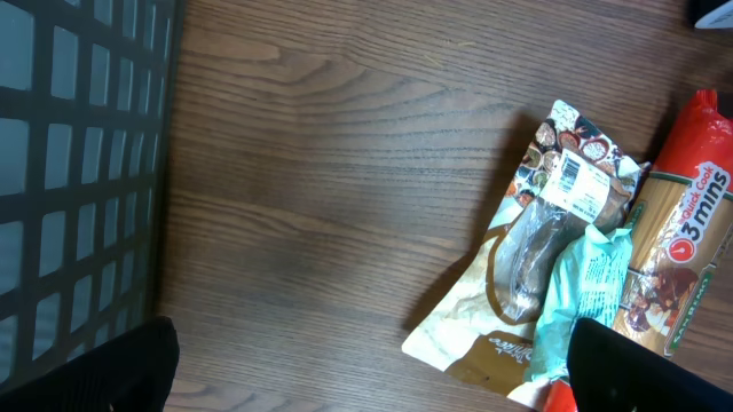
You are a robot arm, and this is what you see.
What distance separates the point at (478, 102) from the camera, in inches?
about 11.7 inches

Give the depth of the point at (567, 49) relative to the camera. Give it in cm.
about 29.5 centimetres

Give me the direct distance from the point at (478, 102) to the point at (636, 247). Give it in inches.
about 6.5 inches

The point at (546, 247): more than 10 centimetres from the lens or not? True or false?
true

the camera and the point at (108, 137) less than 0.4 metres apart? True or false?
true

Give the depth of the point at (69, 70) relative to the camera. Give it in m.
about 0.160 metres

